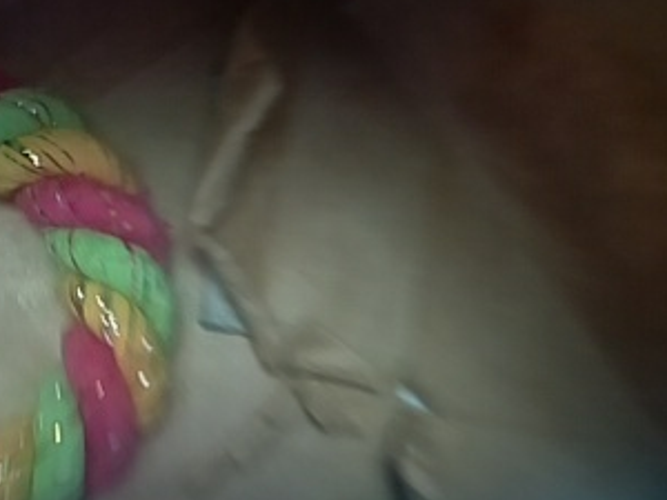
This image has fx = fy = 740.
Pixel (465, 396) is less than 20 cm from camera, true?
yes
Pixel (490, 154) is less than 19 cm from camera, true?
yes
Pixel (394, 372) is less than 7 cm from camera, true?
no
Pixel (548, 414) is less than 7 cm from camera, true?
no
